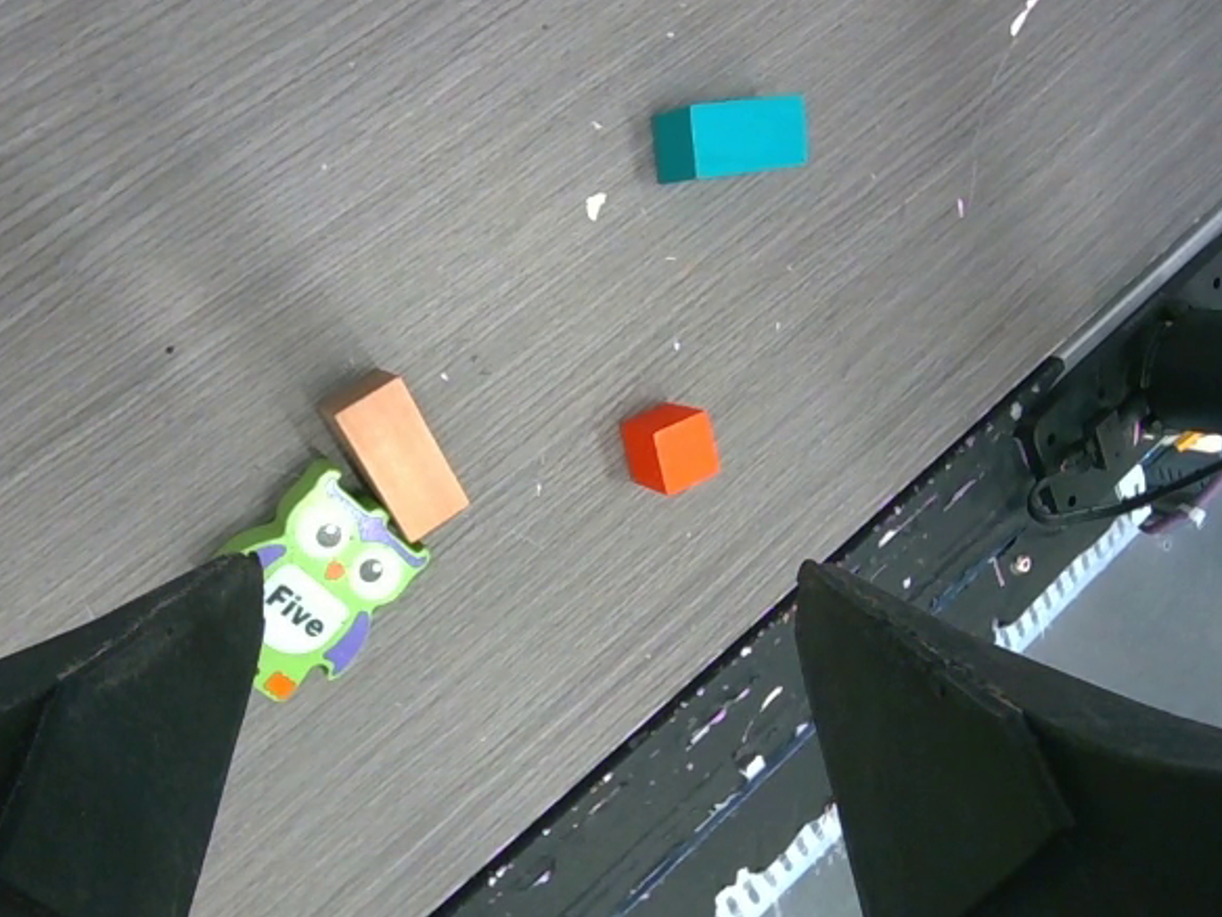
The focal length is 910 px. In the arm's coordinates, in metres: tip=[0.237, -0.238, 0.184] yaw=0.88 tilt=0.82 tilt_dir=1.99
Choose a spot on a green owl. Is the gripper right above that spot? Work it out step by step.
Green owl: pixel (321, 578)
Going straight down, the gripper lands at: (315, 443)
Gap right in the picture ≈ -0.003 m
Gap up in the picture ≈ -0.043 m
Picture right, in the arm's axes = (cos(yaw), sin(yaw)) = (cos(0.88), sin(0.88)) = (0.637, 0.771)
Picture up, in the arm's axes = (-sin(yaw), cos(yaw)) = (-0.771, 0.637)
Move = gap right · picture right + gap up · picture up = -0.003 · (0.637, 0.771) + (-0.043) · (-0.771, 0.637) = (0.031, -0.030) m
Goal = tip + move = (0.237, -0.238) + (0.031, -0.030) = (0.268, -0.268) m
Distance to move = √(0.031² + (-0.030)²) = 0.043 m
Lined up (within 0.02 m)? 0.043 ≥ 0.02, so no
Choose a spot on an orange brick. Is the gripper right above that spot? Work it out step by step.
Orange brick: pixel (394, 453)
Going straight down, the gripper lands at: (315, 443)
Gap right in the picture ≈ 0.020 m
Gap up in the picture ≈ -0.002 m
Picture right, in the arm's axes = (cos(yaw), sin(yaw)) = (cos(0.88), sin(0.88)) = (0.637, 0.771)
Picture up, in the arm's axes = (-sin(yaw), cos(yaw)) = (-0.771, 0.637)
Move = gap right · picture right + gap up · picture up = 0.020 · (0.637, 0.771) + (-0.002) · (-0.771, 0.637) = (0.014, 0.014) m
Goal = tip + move = (0.237, -0.238) + (0.014, 0.014) = (0.251, -0.224) m
Distance to move = √(0.014² + 0.014²) = 0.01980 m
Lined up (within 0.02 m)? 0.01980 < 0.02, so yes
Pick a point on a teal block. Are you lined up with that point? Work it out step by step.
Teal block: pixel (729, 137)
Going straight down, the gripper lands at: (315, 443)
Gap right in the picture ≈ 0.140 m
Gap up in the picture ≈ 0.103 m
Picture right, in the arm's axes = (cos(yaw), sin(yaw)) = (cos(0.88), sin(0.88)) = (0.637, 0.771)
Picture up, in the arm's axes = (-sin(yaw), cos(yaw)) = (-0.771, 0.637)
Move = gap right · picture right + gap up · picture up = 0.140 · (0.637, 0.771) + 0.103 · (-0.771, 0.637) = (0.010, 0.174) m
Goal = tip + move = (0.237, -0.238) + (0.010, 0.174) = (0.247, -0.064) m
Distance to move = √(0.010² + 0.174²) = 0.174 m
Lined up (within 0.02 m)? 0.174 ≥ 0.02, so no
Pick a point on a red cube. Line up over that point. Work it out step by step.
Red cube: pixel (668, 449)
Going straight down, the gripper lands at: (315, 443)
Gap right in the picture ≈ 0.122 m
Gap up in the picture ≈ -0.007 m
Picture right, in the arm's axes = (cos(yaw), sin(yaw)) = (cos(0.88), sin(0.88)) = (0.637, 0.771)
Picture up, in the arm's axes = (-sin(yaw), cos(yaw)) = (-0.771, 0.637)
Move = gap right · picture right + gap up · picture up = 0.122 · (0.637, 0.771) + (-0.007) · (-0.771, 0.637) = (0.083, 0.090) m
Goal = tip + move = (0.237, -0.238) + (0.083, 0.090) = (0.320, -0.148) m
Distance to move = √(0.083² + 0.090²) = 0.122 m
Lined up before moving (within 0.02 m)? 0.122 ≥ 0.02, so no
